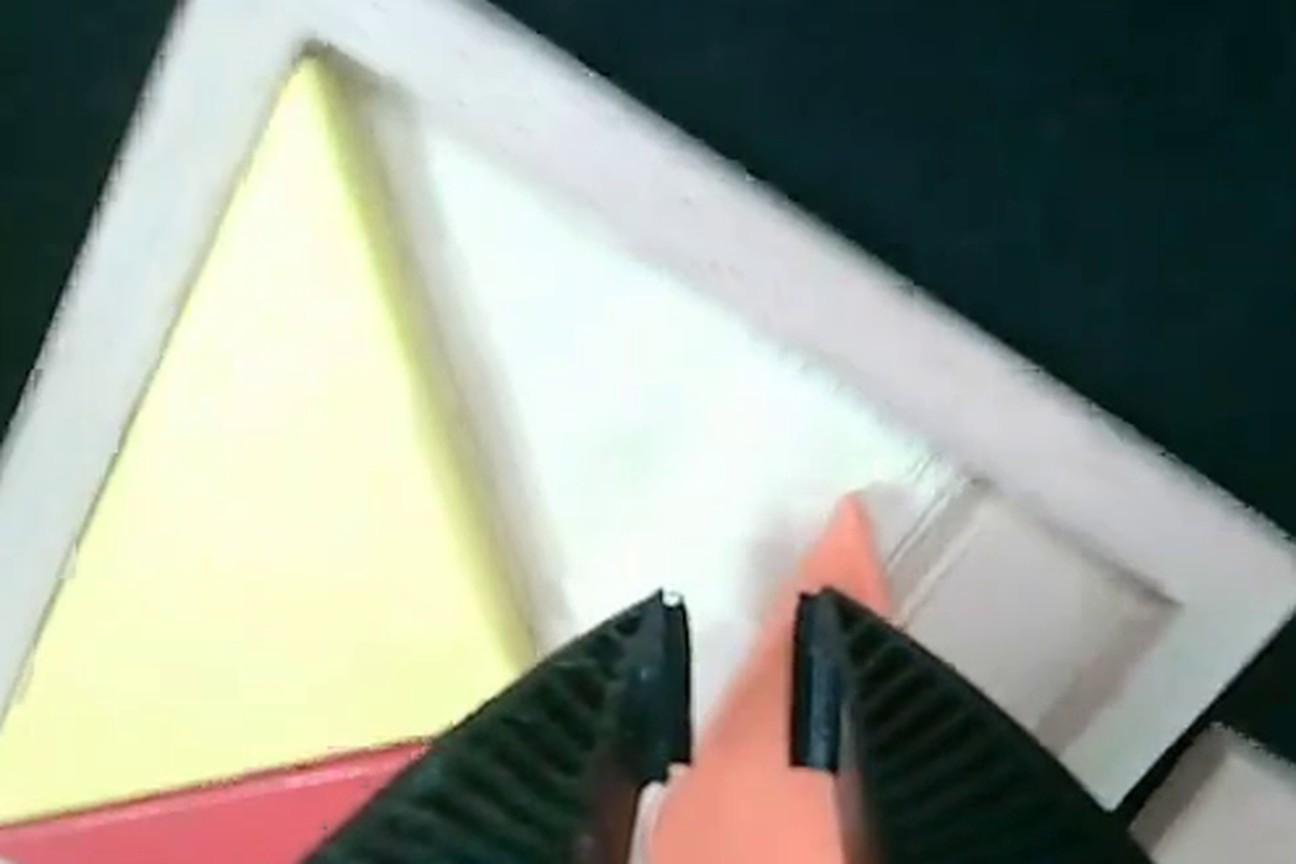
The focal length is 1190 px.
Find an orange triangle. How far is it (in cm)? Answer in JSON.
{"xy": [744, 841], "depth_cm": 14.1}
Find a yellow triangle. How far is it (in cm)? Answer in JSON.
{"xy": [284, 593], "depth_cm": 12.7}
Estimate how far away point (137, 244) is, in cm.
11.2
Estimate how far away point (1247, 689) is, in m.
0.135
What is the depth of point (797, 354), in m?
0.116
